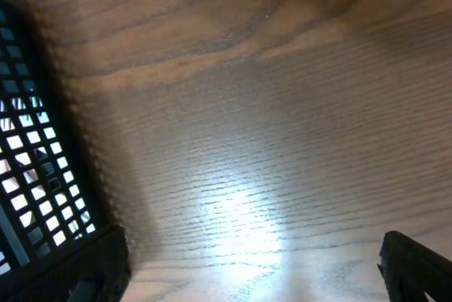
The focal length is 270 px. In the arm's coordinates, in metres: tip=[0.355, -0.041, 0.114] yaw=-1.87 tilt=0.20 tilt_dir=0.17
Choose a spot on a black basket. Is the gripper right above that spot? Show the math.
Black basket: at (44, 210)
Going straight down, the gripper lands at: (266, 154)
Offset right in the picture ≈ -0.154 m
Offset up in the picture ≈ -0.031 m
Picture right, in the arm's axes = (cos(yaw), sin(yaw)) = (cos(-1.87), sin(-1.87)) = (-0.295, -0.956)
Picture up, in the arm's axes = (-sin(yaw), cos(yaw)) = (0.956, -0.295)
Move = offset right × picture right + offset up × picture up = -0.154 × (-0.295, -0.956) + (-0.031) × (0.956, -0.295) = (0.016, 0.156) m
Target = tip + move = (0.355, -0.041) + (0.016, 0.156) = (0.371, 0.115) m
Length of the move = √(0.016² + 0.156²) = 0.157 m
Lined up (within 0.02 m)? 0.157 ≥ 0.02, so no
